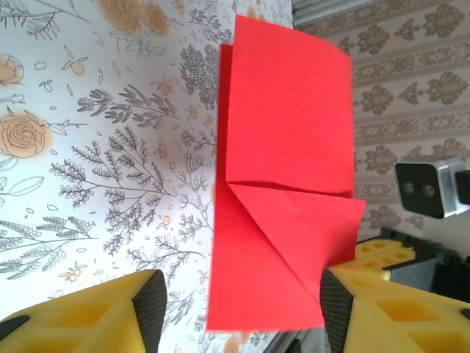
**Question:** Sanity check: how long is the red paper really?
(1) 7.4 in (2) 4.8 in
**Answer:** 1

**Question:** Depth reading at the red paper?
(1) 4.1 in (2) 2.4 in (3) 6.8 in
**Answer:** 3

